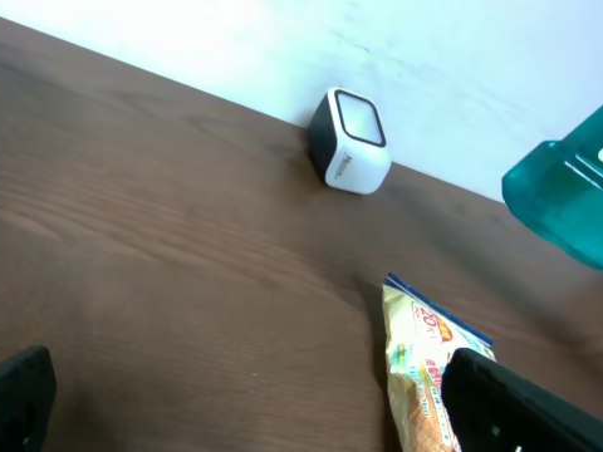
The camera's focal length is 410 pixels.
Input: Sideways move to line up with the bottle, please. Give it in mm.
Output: Right by 146 millimeters.
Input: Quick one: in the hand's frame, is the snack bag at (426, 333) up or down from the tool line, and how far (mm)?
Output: Down by 144 millimeters.
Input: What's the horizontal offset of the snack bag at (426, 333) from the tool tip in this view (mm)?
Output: Right by 143 millimeters.
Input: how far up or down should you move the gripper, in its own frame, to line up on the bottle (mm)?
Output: Up by 10 millimeters.
